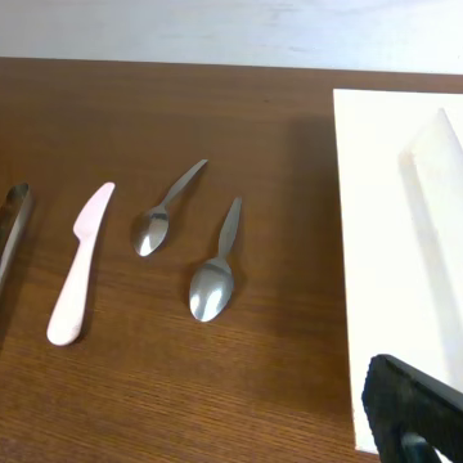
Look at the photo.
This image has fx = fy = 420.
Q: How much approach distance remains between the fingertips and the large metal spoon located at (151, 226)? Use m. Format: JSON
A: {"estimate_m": 0.223}
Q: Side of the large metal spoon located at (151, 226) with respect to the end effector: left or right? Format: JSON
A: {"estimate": "left"}
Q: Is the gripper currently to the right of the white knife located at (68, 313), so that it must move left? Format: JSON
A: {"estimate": true}
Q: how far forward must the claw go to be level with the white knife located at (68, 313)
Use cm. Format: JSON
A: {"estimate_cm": 15.4}
